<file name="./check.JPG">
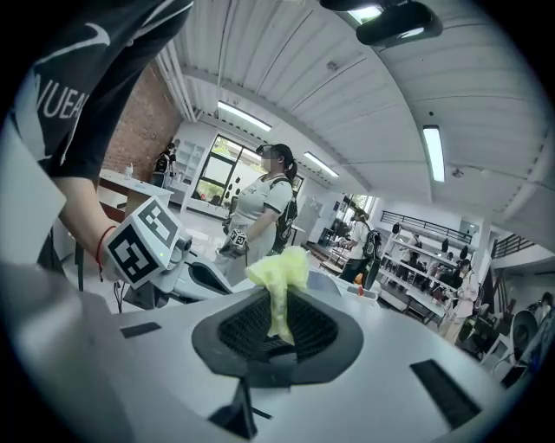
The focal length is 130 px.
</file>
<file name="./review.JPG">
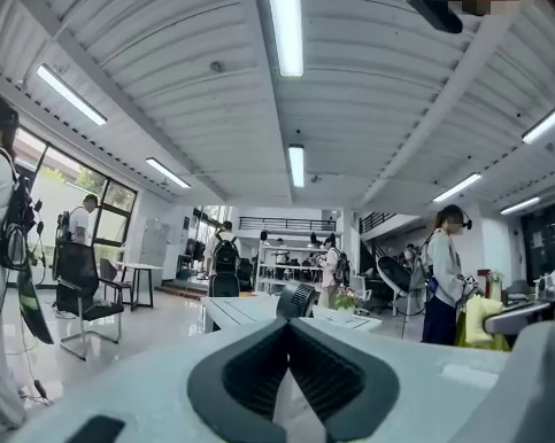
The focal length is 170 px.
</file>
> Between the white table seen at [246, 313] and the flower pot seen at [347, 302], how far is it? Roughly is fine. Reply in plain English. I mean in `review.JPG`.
Roughly 0.5 m.
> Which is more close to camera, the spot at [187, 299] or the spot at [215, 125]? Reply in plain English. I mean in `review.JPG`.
Looks like the spot at [215, 125].
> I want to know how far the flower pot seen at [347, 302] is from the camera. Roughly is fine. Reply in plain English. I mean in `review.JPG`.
The depth is 0.7 m.
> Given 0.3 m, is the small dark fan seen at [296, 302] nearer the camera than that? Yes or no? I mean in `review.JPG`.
No
